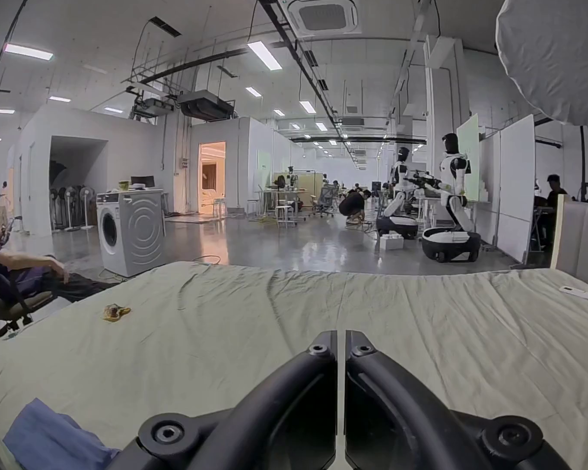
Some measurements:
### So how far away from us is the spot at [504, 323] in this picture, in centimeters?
47.4 centimeters

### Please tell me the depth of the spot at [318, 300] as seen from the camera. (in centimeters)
76.4 centimeters

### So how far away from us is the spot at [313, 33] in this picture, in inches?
115.1 inches

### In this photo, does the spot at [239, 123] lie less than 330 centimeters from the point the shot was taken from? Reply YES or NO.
NO

